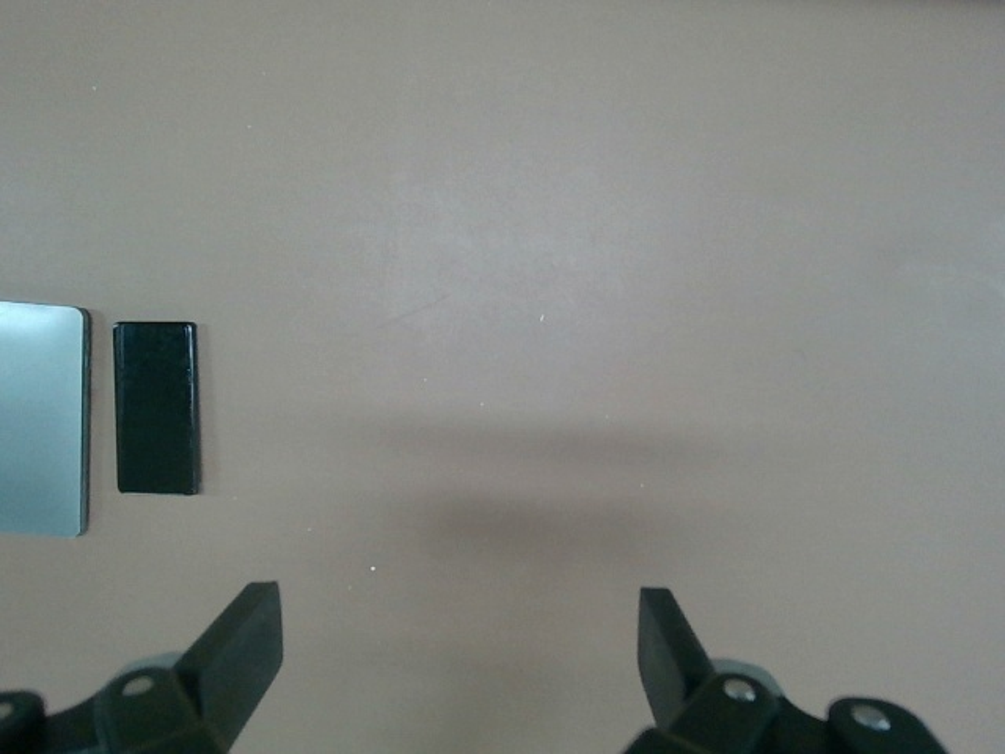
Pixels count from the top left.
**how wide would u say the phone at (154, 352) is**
about 7.3 cm

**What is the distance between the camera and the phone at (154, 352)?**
about 53.9 cm

